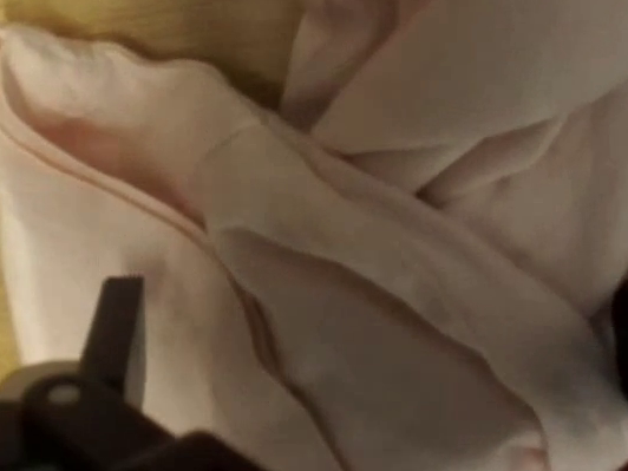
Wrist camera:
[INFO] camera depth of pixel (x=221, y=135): 17 cm.
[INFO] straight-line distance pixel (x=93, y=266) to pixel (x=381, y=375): 6 cm.
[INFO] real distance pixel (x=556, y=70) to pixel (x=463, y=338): 5 cm.
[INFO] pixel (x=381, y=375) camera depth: 16 cm.
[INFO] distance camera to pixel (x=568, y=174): 16 cm.
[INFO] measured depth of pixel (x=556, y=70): 14 cm.
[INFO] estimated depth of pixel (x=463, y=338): 15 cm.
